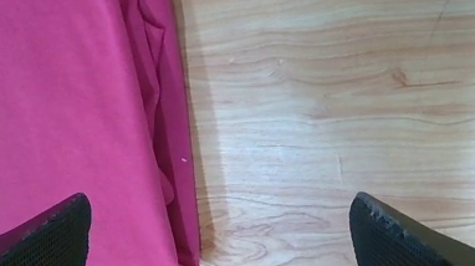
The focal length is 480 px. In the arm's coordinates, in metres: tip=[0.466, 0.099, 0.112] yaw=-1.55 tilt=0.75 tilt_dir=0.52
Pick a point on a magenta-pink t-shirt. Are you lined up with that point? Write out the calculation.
Magenta-pink t-shirt: pixel (24, 22)
Spot straight below the gripper: (301, 146)
Error right in the image ≈ -0.132 m
Error up in the image ≈ 0.058 m
Image right, in the arm's axes = (cos(yaw), sin(yaw)) = (cos(-1.55), sin(-1.55)) = (0.021, -1.000)
Image up, in the arm's axes = (-sin(yaw), cos(yaw)) = (1.000, 0.021)
Move = error right × image right + error up × image up = -0.132 × (0.021, -1.000) + 0.058 × (1.000, 0.021) = (0.055, 0.133) m
New position = tip + move = (0.466, 0.099) + (0.055, 0.133) = (0.521, 0.232) m
Length of the move = √(0.055² + 0.133²) = 0.144 m
Lined up (within 0.02 m)? 0.144 ≥ 0.02, so no
